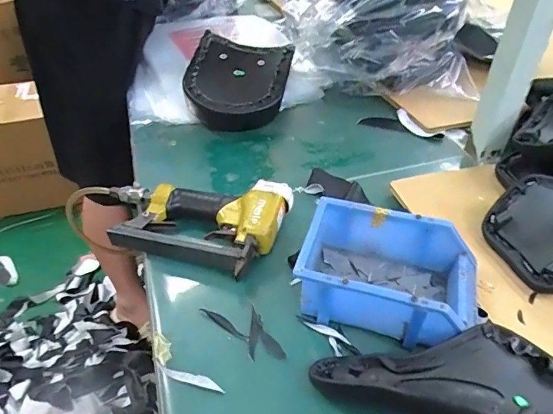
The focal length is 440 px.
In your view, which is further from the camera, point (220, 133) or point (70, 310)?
point (70, 310)

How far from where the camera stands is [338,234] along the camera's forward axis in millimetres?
516

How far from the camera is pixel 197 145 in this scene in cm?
71.7

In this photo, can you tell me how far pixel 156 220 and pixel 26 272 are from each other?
1.163 meters

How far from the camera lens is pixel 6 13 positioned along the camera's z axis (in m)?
1.884

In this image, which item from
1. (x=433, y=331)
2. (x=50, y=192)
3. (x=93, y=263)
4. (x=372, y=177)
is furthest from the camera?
(x=50, y=192)

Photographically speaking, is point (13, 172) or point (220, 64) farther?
point (13, 172)

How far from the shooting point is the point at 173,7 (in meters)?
1.055

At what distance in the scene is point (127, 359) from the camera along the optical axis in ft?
3.603

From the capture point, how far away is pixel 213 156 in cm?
69.9

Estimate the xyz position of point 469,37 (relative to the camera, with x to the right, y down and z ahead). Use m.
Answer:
(0.384, -0.337, 0.873)

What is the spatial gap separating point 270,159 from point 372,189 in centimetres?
16.6

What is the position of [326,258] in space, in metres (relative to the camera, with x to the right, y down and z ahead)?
(0.061, 0.063, 0.535)

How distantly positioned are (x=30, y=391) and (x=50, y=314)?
1.078ft

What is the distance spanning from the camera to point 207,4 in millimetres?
1130

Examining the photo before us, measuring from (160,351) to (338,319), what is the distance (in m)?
0.183

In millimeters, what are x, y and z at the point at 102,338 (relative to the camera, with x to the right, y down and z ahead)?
(-462, 348, 1163)

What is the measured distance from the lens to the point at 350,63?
815 millimetres

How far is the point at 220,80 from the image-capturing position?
77.2 centimetres

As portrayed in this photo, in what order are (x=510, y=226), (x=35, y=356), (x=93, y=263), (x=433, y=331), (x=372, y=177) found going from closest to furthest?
(x=433, y=331) → (x=510, y=226) → (x=372, y=177) → (x=35, y=356) → (x=93, y=263)

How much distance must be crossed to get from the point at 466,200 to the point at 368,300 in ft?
0.835

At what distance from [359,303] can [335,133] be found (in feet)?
1.319

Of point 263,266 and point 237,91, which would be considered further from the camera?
point 237,91
